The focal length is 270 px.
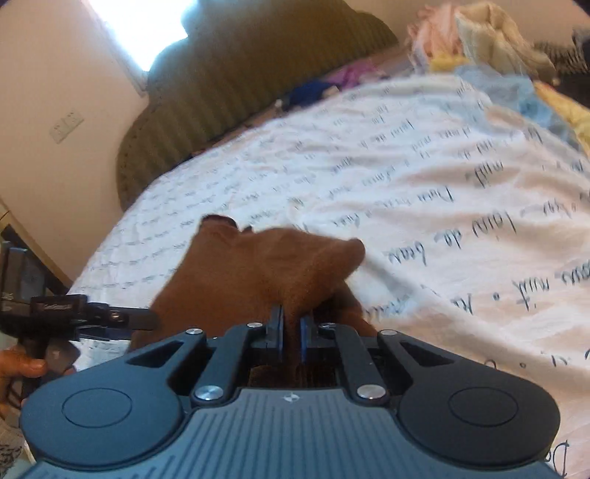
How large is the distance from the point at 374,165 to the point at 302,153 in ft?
0.604

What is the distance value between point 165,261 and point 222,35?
122.9cm

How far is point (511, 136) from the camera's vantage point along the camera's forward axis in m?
0.210

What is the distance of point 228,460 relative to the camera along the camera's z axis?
0.035m

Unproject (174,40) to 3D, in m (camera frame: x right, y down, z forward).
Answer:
(-0.556, -0.990, 0.966)

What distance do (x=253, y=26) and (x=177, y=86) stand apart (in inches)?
20.87

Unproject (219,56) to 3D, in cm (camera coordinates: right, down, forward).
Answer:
(-34.2, -91.5, 107.3)

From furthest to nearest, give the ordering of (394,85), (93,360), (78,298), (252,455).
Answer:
(394,85), (93,360), (78,298), (252,455)

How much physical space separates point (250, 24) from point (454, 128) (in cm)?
133.9

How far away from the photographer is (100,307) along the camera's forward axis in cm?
18.4

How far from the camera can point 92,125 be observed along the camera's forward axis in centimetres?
91.2

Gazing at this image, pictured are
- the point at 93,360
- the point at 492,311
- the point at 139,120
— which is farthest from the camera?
the point at 139,120

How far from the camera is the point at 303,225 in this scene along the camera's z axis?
320mm

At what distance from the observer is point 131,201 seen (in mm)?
1094

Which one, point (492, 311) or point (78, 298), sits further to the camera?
point (78, 298)

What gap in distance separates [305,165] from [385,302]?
31.1 cm

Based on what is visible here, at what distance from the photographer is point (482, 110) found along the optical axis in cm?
24.6

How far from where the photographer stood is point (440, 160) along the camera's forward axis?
0.832ft

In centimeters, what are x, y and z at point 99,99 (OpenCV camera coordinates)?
(-86.1, -66.0, 89.0)

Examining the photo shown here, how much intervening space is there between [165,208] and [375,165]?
0.500 meters

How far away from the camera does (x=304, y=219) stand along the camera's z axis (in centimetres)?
33.0

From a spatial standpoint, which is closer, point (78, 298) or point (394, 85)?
point (78, 298)
